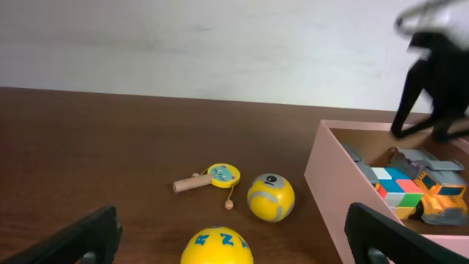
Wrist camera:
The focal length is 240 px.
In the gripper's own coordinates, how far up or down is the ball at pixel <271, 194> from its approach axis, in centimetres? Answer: down by 11.3 centimetres
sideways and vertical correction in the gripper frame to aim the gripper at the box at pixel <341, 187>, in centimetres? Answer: right by 12.2 centimetres; down by 10.4 centimetres
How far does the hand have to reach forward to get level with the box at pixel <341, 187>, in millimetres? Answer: around 146 millimetres
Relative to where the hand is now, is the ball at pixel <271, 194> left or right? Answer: right
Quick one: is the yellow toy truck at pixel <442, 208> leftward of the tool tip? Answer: nope
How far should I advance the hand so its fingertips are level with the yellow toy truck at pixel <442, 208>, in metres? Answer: around 0.143 metres
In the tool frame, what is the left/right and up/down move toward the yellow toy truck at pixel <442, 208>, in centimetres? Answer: right by 24.9 centimetres; down by 13.4 centimetres
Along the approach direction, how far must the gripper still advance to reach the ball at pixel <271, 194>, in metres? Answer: around 0.144 metres
